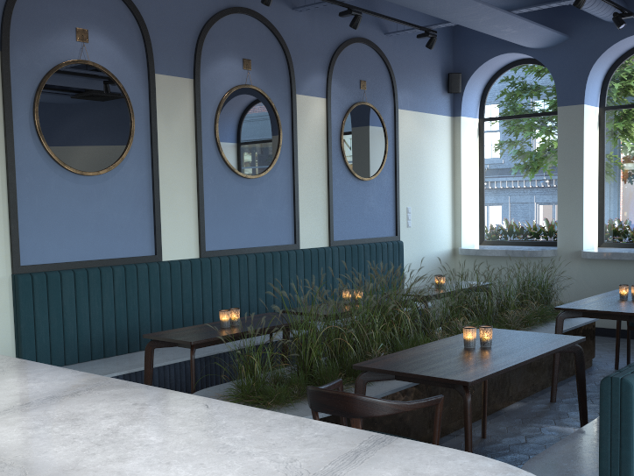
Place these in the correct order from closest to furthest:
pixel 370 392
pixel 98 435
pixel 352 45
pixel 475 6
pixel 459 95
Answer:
pixel 98 435, pixel 370 392, pixel 475 6, pixel 352 45, pixel 459 95

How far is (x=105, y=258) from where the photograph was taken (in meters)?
6.05

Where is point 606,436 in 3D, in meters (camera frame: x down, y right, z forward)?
(0.73, 1.06, 2.80)

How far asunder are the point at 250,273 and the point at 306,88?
2.00 m

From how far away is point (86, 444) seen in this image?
1636mm

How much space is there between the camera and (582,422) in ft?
15.4

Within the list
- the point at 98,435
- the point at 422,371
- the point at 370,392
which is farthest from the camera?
the point at 370,392

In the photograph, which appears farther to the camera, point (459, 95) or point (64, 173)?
point (459, 95)

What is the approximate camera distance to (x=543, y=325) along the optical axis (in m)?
6.87

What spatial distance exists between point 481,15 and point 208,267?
3.63m

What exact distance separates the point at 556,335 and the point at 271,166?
11.5ft

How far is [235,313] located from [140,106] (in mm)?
1982

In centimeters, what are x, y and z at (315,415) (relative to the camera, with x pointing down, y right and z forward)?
(80, -1, 345)

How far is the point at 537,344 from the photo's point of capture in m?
4.47

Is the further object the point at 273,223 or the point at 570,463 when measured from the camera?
the point at 273,223

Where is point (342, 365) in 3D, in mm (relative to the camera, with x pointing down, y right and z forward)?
(807, 163, 4872)

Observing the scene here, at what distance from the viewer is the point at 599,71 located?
9062 millimetres

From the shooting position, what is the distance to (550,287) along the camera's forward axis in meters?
7.24

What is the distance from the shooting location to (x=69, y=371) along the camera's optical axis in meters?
2.39

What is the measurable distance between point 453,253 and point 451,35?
2.79 meters

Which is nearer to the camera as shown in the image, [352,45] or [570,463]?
[570,463]

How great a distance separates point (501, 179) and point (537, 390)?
4.38 meters

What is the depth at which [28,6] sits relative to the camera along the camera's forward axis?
557 cm
